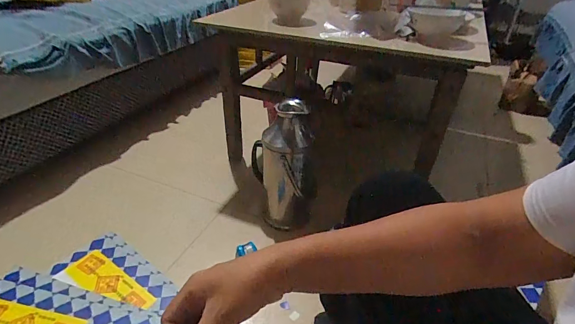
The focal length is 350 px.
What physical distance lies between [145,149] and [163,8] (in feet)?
2.138

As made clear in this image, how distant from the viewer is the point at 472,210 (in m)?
0.348

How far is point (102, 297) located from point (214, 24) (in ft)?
2.684

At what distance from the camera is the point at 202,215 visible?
48.79 inches

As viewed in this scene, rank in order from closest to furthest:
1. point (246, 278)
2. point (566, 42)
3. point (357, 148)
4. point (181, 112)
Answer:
point (246, 278) → point (357, 148) → point (181, 112) → point (566, 42)

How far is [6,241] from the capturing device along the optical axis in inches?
41.46

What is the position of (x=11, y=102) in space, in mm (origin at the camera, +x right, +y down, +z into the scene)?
(-858, -184, 1084)

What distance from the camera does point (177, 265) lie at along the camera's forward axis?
946 millimetres

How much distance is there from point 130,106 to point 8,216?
60.7cm

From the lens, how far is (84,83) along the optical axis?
1285mm

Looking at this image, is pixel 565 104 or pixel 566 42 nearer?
pixel 565 104

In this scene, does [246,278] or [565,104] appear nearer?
[246,278]

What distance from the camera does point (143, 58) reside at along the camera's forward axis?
1491 millimetres

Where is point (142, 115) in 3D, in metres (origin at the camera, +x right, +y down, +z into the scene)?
(-0.670, -0.214, 1.605)

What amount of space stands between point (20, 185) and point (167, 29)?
853 millimetres

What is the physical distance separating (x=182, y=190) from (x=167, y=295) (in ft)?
1.461

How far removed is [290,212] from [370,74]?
0.469 m

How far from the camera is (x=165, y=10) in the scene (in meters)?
1.566

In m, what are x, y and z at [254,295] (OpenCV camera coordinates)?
(-0.031, 0.124, 0.324)

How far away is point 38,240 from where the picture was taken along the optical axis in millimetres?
1109

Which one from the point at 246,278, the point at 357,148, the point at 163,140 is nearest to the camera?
the point at 246,278

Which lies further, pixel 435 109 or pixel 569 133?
pixel 569 133

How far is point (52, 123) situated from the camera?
1.216 meters
